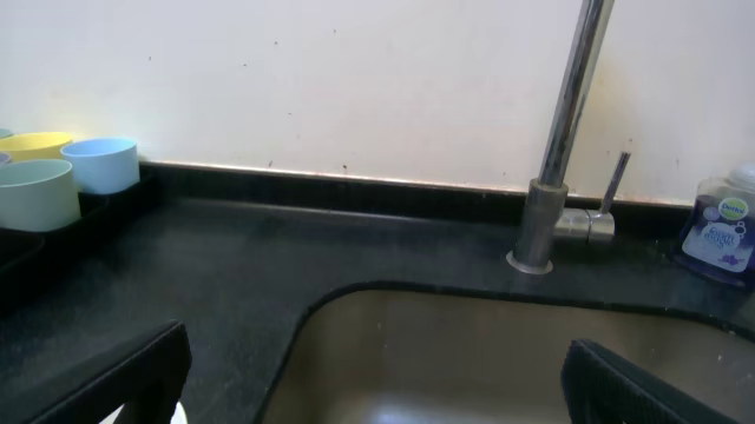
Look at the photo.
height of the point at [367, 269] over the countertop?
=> Its height is 0.0 centimetres.
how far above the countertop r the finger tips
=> The drop is 16.0 centimetres.
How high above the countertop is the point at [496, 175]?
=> Its height is 5.8 centimetres.
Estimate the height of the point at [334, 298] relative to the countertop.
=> It's 0.0 centimetres up.
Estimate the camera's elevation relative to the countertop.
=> It's 23.6 centimetres up.
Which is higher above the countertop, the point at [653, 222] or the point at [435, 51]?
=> It's the point at [435, 51].
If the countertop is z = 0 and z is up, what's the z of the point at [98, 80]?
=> It's 14.5 centimetres up.
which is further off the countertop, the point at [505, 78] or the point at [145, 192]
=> It's the point at [505, 78].
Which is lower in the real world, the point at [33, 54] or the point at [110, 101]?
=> The point at [110, 101] is lower.
